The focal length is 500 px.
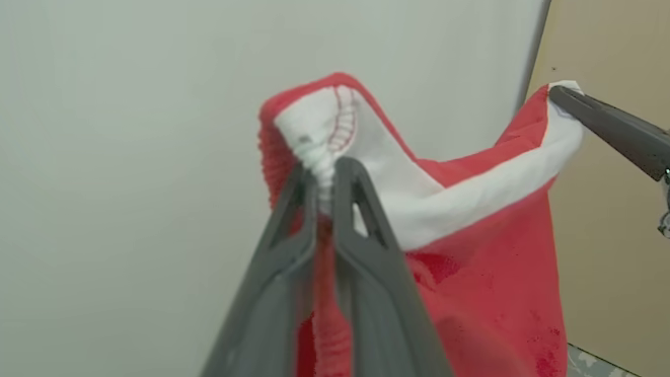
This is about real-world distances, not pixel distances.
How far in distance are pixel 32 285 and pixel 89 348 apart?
10.5 centimetres

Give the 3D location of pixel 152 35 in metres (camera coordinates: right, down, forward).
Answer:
(-0.159, -0.131, 0.410)

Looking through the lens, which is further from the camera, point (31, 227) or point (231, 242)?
point (231, 242)

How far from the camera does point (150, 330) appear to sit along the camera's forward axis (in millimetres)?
543

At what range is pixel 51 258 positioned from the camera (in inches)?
16.29

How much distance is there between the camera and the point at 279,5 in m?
0.512

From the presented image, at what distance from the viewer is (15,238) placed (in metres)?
0.382

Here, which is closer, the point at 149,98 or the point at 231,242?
the point at 149,98

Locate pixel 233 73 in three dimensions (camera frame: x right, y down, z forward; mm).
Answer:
(-106, -118, 498)

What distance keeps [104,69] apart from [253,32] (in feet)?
0.547

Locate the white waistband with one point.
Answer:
(458, 196)

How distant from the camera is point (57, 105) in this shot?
0.367 meters

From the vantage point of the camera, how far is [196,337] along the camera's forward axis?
607 mm

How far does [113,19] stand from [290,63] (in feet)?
0.728

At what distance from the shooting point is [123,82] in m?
0.404

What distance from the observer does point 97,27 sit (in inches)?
14.53

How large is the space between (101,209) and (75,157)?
6.0 centimetres
